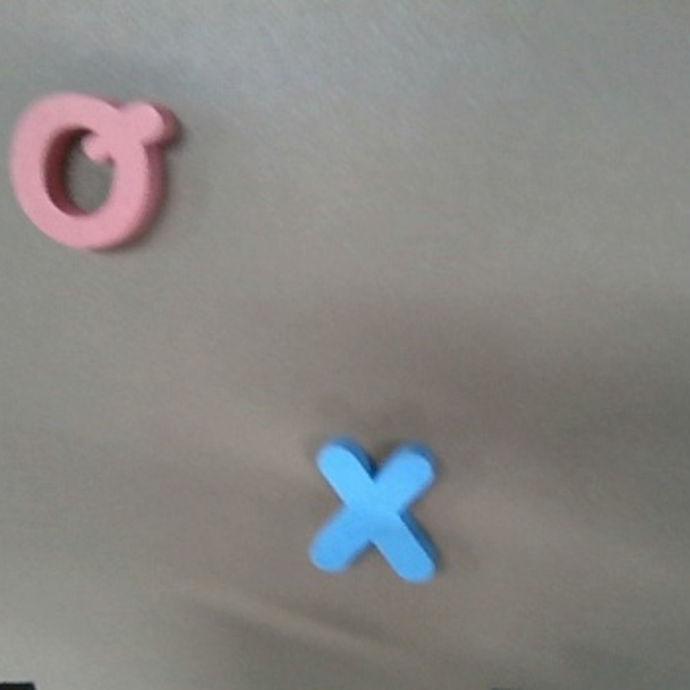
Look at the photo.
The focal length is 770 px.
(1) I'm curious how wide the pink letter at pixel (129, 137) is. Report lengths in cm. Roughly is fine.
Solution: I'd say 3 cm.
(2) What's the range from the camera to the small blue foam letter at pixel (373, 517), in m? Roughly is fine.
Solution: It's roughly 0.17 m from the lens.
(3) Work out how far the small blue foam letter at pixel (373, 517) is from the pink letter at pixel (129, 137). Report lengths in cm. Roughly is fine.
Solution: My estimate is 10 cm.
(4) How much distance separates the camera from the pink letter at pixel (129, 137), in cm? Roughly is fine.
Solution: I'd say 16 cm.
